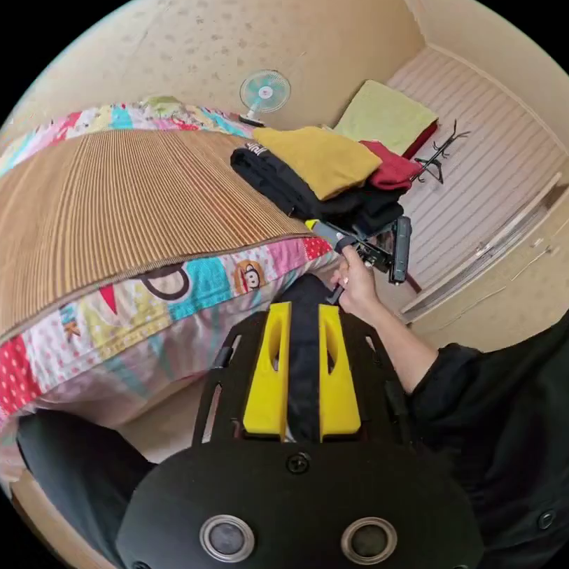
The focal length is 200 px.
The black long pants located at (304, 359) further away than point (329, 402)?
yes
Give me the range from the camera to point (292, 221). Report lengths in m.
0.41 m
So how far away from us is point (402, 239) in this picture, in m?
0.46 m
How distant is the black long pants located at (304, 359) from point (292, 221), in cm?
28 cm
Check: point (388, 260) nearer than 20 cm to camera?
no
